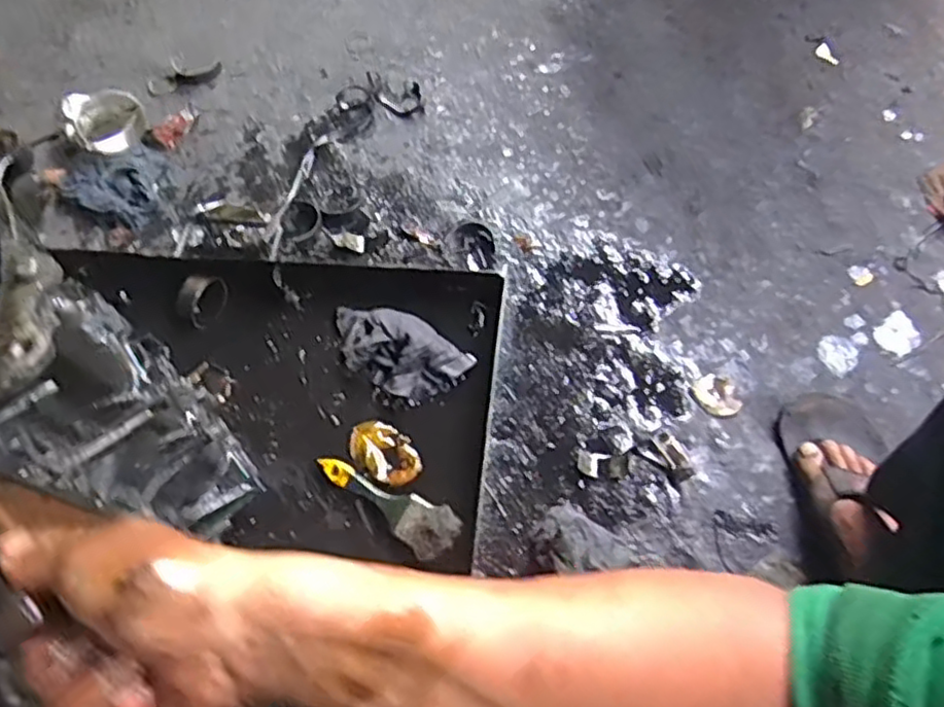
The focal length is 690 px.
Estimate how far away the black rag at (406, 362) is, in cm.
83.8
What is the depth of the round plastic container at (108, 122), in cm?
104.0
